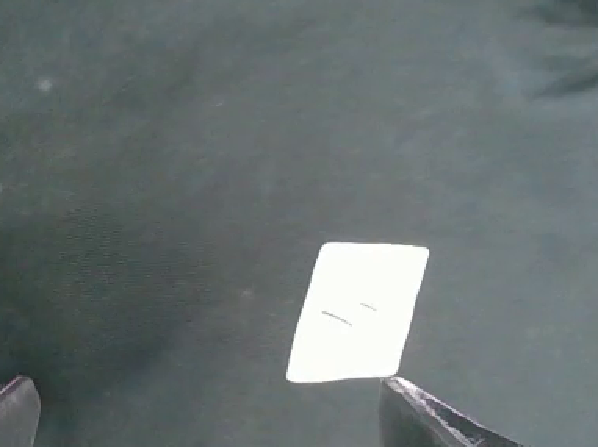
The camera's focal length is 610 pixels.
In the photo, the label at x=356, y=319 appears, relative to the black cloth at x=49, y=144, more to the right.
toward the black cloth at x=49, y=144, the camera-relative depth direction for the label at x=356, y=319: closer
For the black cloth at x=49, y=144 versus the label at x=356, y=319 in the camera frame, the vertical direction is up.
